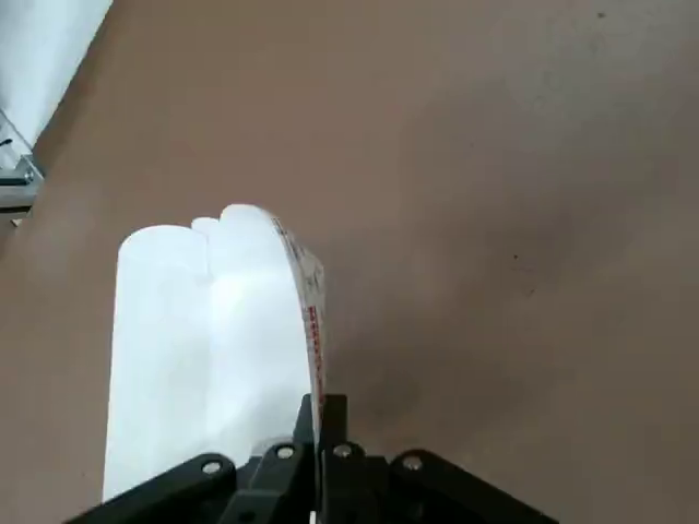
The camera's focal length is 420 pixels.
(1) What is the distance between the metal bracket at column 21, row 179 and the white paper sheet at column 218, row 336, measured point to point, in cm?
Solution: around 37.8 cm
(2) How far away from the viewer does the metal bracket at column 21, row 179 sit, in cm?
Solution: around 42.5 cm
